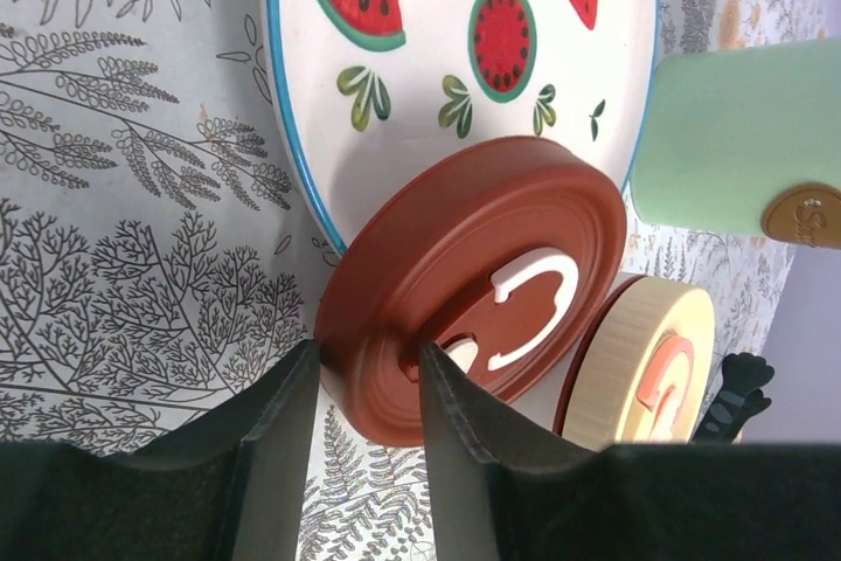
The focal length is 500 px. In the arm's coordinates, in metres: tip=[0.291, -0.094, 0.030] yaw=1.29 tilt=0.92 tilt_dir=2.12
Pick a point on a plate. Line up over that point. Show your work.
Plate: at (409, 78)
Spot straight below the gripper: (368, 349)
Offset right in the image ≈ 0.029 m
Offset up in the image ≈ 0.080 m
Image right, in the arm's axes = (cos(yaw), sin(yaw)) = (cos(1.29), sin(1.29)) = (0.277, 0.961)
Image up, in the arm's axes = (-sin(yaw), cos(yaw)) = (-0.961, 0.277)
Move = offset right × image right + offset up × image up = 0.029 × (0.277, 0.961) + 0.080 × (-0.961, 0.277) = (-0.069, 0.050) m
Goal = tip + move = (0.291, -0.094) + (-0.069, 0.050) = (0.222, -0.044) m
Distance to move = √((-0.069)² + 0.050²) = 0.085 m
Already lined up (within 0.02 m)? 0.085 ≥ 0.02, so no
